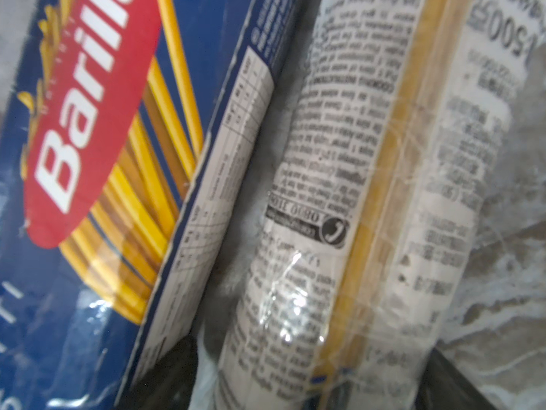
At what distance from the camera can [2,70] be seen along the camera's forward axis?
0.12 metres

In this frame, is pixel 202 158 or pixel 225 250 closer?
pixel 202 158

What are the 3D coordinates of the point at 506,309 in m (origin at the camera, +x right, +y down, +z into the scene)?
(0.085, 0.036, 0.085)

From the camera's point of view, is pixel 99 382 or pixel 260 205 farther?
pixel 260 205

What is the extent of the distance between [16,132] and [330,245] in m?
0.10

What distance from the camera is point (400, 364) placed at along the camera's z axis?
0.06 metres

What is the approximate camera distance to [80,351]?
0.235ft

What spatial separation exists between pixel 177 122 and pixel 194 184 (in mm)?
15

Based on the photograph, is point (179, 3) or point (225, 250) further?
point (225, 250)

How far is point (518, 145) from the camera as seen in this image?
0.08m

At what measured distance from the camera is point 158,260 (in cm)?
7.1

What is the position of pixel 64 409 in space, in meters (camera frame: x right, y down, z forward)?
(-0.052, 0.049, 0.073)

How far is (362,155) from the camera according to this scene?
6.1 cm

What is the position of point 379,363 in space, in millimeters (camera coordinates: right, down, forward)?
(27, 37, 62)

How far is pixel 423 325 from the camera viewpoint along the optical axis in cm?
6.4

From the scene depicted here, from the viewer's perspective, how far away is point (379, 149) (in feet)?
0.20

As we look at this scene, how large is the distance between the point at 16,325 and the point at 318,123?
93 millimetres

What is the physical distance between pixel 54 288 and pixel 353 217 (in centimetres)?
7.8

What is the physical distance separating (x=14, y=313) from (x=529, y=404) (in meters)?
0.17

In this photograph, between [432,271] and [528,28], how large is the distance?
0.06m

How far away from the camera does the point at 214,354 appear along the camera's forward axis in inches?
4.06
